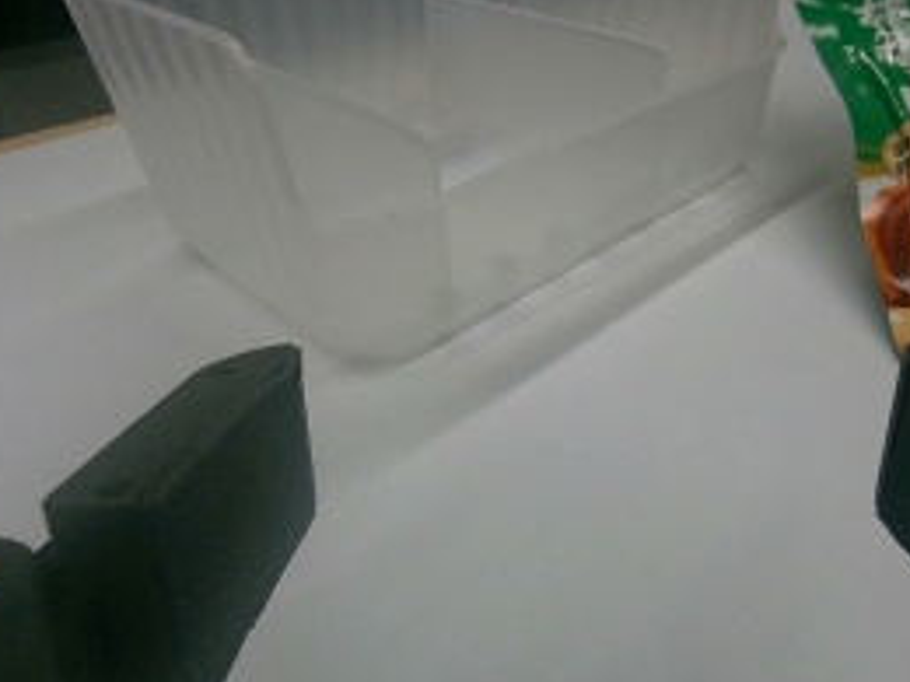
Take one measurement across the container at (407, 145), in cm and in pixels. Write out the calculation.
True span ≈ 22.6 cm
Edge pixels: (148, 173), (733, 173)
Span in the image = 733 - 148 = 585 px
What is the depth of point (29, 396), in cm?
22.2
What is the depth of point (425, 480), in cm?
19.5
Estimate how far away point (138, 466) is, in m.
0.07
